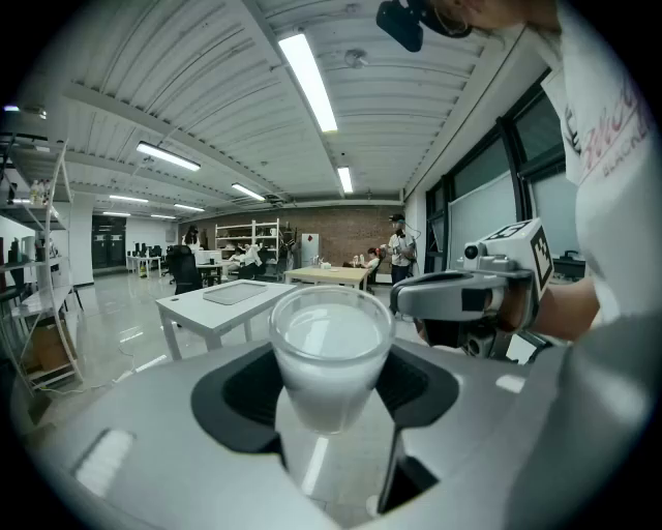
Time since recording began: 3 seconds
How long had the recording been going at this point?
The recording had been going for 3 seconds.
closer to camera: the spot at pixel [451, 253] or the spot near [237, 292]?
The spot near [237, 292] sits closer.
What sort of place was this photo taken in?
It looks like a large open workspace or lab with tables, shelves and ceiling lights.
dist the spot at pixel [438, 176] to the spot near [237, 292]? A rough figure will do.
About 3.4 m, straight-line.
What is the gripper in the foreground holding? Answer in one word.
Glass
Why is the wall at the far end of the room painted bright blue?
The far wall isn't bright blue; it's a brownish colour.
Ranking the spot at pixel [438, 176] and the spot at pixel [267, 241] by distance from the camera, which comes out farther?
My answer is the spot at pixel [267, 241].
Tell me the distance between the camera and the spot at pixel [244, 311]. A rough figure will do.
Roughly 0.6 m from the viewpoint.
